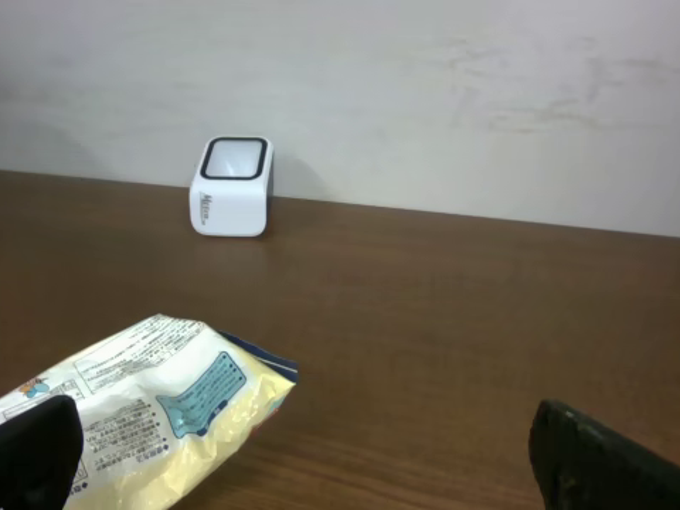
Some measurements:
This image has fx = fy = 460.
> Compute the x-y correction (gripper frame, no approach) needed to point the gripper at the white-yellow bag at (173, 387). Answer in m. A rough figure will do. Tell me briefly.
Go 0.08 metres left and 0.13 metres down.
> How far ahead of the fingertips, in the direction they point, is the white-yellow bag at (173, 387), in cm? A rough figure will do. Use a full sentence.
The fingertips would draw even with the white-yellow bag at (173, 387) after a forward move of 16 centimetres.
